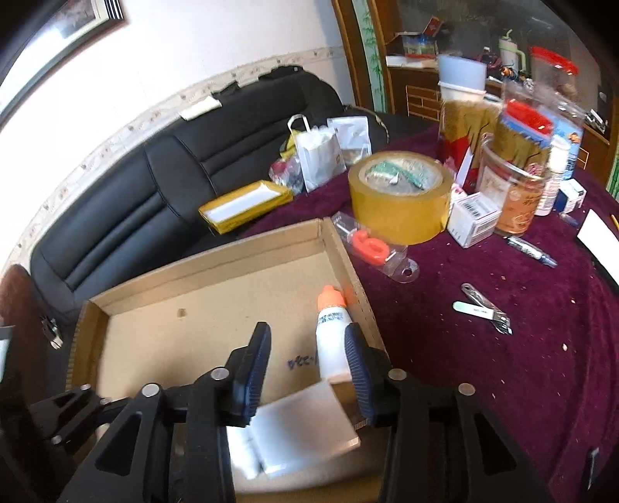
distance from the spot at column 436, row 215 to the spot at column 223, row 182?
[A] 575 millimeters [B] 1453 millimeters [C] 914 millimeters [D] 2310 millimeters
C

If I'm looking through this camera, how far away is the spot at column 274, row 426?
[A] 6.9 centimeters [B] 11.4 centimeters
B

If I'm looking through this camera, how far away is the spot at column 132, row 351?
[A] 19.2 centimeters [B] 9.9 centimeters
A

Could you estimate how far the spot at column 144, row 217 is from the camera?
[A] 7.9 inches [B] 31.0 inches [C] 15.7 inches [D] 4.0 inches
B

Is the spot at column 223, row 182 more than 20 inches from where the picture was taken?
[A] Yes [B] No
A

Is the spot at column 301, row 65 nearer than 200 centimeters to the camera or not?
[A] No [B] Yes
B

